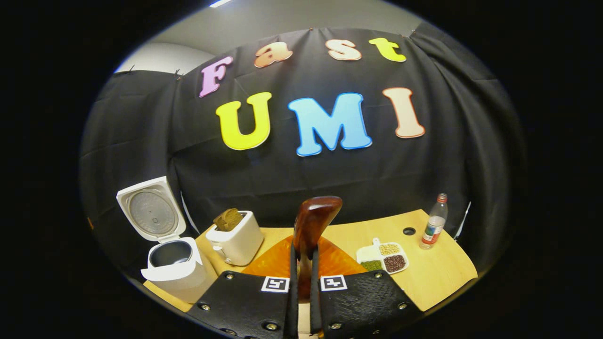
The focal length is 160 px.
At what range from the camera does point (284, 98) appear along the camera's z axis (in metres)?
0.642

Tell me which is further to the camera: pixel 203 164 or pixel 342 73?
pixel 203 164

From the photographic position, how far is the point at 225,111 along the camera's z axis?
2.246 ft

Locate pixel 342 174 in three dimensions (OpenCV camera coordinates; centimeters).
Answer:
(17.8, 1.2, 66.1)

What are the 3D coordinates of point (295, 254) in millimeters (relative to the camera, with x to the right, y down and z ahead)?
(-6, 71, 100)

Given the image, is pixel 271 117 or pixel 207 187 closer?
pixel 271 117

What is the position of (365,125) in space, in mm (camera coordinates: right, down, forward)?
(280, -236, 604)

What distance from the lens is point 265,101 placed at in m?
0.658

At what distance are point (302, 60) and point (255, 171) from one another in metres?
0.722

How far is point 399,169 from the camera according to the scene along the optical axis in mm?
605

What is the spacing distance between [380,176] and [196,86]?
1.276 m

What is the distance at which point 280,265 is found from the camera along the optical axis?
3.27 inches

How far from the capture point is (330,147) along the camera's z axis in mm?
650

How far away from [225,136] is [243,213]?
18.17 inches

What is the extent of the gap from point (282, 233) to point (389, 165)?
23.61 inches

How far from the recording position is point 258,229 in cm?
55.8

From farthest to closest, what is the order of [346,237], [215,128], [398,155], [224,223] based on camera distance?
1. [215,128]
2. [398,155]
3. [346,237]
4. [224,223]

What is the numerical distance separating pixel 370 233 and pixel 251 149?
0.686 metres

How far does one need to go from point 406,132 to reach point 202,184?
115.5 centimetres

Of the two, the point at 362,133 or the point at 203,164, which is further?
the point at 203,164

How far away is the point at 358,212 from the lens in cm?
67.7

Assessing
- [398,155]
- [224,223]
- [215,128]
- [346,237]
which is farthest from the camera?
[215,128]

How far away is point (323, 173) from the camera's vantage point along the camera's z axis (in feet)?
2.217
